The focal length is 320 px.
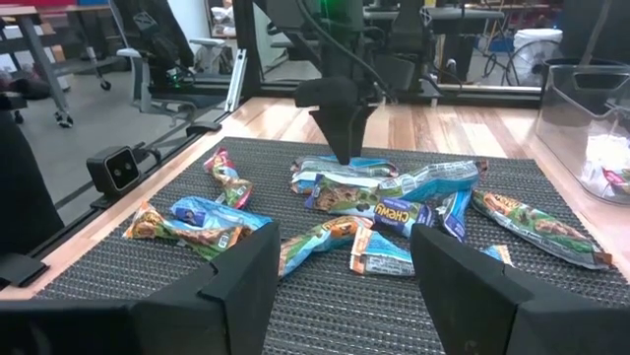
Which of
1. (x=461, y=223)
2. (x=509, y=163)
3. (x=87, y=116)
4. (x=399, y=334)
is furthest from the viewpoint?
(x=87, y=116)

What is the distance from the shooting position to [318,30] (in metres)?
0.316

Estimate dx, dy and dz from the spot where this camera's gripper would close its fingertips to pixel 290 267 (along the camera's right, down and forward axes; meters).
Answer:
(-0.031, 0.055, 0.157)

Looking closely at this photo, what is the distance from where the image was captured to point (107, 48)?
361.7 cm

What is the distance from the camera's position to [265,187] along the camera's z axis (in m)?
0.405

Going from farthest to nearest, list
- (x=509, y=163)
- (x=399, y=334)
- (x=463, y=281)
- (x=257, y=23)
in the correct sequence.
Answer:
(x=257, y=23) > (x=509, y=163) > (x=399, y=334) > (x=463, y=281)

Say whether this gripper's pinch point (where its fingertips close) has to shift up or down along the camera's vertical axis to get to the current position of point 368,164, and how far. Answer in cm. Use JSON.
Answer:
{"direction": "up", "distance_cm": 3.8}

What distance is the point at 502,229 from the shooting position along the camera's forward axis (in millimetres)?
326

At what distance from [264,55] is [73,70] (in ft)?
11.858

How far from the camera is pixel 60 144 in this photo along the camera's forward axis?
2.285 meters

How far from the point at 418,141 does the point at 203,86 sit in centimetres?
56.0

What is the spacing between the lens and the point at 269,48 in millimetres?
767

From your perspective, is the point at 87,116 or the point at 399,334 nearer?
the point at 399,334

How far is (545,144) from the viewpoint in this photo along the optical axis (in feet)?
1.670

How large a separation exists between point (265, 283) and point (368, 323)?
0.578 feet

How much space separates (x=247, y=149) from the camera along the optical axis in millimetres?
510

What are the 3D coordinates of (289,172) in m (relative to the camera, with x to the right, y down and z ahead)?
(-0.035, -0.010, 0.441)

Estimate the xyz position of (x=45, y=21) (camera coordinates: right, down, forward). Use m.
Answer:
(-2.600, -1.520, 3.062)

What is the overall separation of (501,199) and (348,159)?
17.1cm

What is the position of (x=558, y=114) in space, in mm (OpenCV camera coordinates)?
(358, -95, 468)

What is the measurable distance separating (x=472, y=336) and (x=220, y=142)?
51.2 centimetres

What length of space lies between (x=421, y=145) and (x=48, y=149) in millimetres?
2664

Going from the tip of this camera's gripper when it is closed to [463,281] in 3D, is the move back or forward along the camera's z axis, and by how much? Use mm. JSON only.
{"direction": "back", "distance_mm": 33}

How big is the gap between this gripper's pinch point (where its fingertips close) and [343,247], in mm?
197

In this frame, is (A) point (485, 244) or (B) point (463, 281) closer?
(B) point (463, 281)

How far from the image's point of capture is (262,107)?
705mm

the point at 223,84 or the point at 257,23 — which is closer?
the point at 257,23
